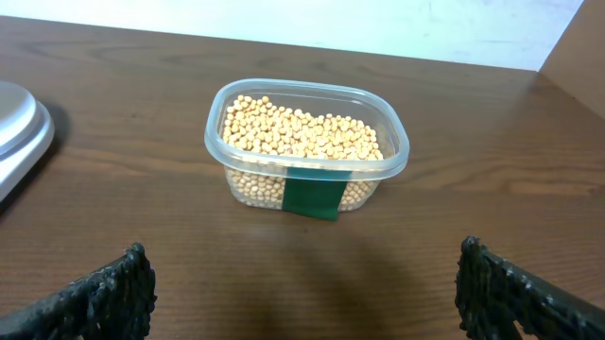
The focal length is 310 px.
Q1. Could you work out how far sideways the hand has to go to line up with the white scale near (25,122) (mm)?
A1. left 237 mm

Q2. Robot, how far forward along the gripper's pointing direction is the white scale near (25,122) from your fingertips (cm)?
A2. 18.1 cm

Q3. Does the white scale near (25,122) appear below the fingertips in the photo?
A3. no

